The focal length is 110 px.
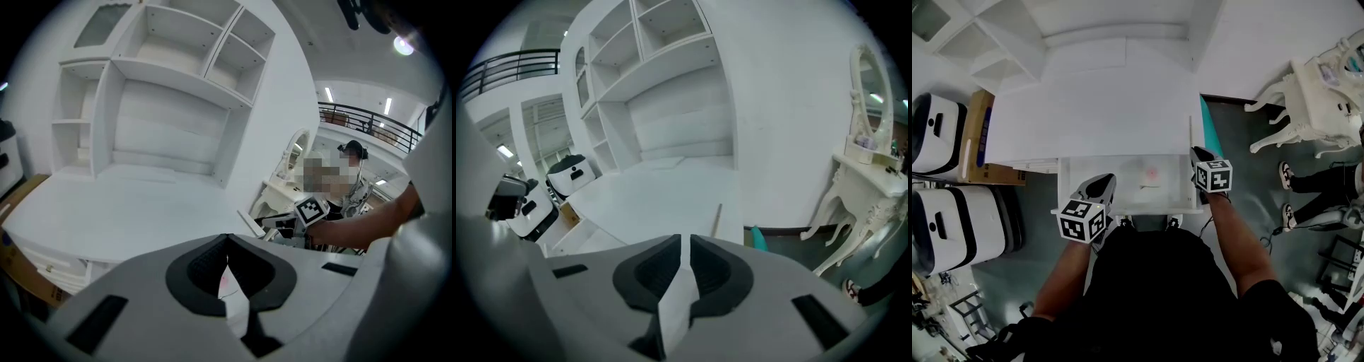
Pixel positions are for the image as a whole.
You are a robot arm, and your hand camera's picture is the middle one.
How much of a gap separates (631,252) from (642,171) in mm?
602

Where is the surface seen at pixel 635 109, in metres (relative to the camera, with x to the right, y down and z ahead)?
(-0.358, -0.539, 0.660)

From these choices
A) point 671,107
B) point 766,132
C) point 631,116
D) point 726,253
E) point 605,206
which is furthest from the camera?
point 631,116

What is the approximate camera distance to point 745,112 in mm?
444

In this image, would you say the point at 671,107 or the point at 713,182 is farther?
the point at 671,107

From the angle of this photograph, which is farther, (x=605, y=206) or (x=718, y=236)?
(x=605, y=206)

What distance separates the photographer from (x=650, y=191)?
372 millimetres

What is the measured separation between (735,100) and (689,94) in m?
0.345

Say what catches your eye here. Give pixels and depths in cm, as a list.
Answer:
- thin pale strip (716, 221): 20.9 cm

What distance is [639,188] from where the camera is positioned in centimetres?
41.6

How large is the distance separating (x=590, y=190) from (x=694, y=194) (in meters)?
0.659

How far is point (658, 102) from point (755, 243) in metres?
1.216

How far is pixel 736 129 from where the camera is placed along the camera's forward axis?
0.324 m

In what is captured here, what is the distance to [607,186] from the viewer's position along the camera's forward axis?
514 mm

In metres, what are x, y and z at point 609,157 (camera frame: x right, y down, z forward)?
(-0.639, -0.214, 0.805)

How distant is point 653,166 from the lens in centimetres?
63.3

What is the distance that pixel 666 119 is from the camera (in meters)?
0.627

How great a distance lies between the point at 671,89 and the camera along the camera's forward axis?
0.516m
